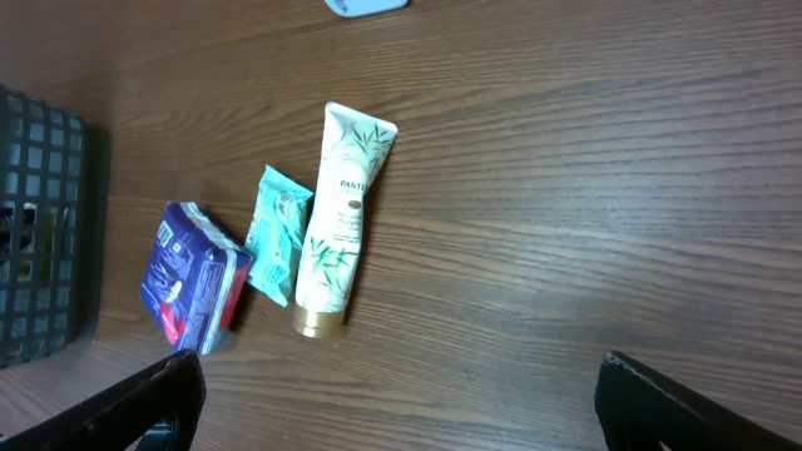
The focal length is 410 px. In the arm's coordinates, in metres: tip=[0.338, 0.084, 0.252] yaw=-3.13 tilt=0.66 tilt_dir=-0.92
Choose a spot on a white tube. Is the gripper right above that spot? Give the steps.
White tube: pixel (357, 135)
Spot straight below the gripper: (534, 292)
Error right in the image ≈ -0.143 m
Error up in the image ≈ 0.137 m
Image right, in the arm's axes = (cos(yaw), sin(yaw)) = (cos(-3.13), sin(-3.13)) = (-1.000, -0.012)
Image up, in the arm's axes = (-sin(yaw), cos(yaw)) = (0.012, -1.000)
Move = error right * image right + error up * image up = -0.143 * (-1.000, -0.012) + 0.137 * (0.012, -1.000) = (0.145, -0.135) m
Goal = tip + move = (0.338, 0.084) + (0.145, -0.135) = (0.483, -0.051) m
Distance to move = sqrt(0.145^2 + (-0.135)^2) = 0.198 m
Lined up (within 0.02 m)? 0.198 >= 0.02, so no
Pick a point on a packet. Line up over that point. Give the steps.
Packet: pixel (273, 242)
Spot straight below the gripper: (534, 292)
Error right in the image ≈ -0.257 m
Error up in the image ≈ 0.043 m
Image right, in the arm's axes = (cos(yaw), sin(yaw)) = (cos(-3.13), sin(-3.13)) = (-1.000, -0.012)
Image up, in the arm's axes = (-sin(yaw), cos(yaw)) = (0.012, -1.000)
Move = error right * image right + error up * image up = -0.257 * (-1.000, -0.012) + 0.043 * (0.012, -1.000) = (0.258, -0.040) m
Goal = tip + move = (0.338, 0.084) + (0.258, -0.040) = (0.596, 0.044) m
Distance to move = sqrt(0.258^2 + (-0.040)^2) = 0.261 m
Lined up before moving (within 0.02 m)? 0.261 >= 0.02, so no
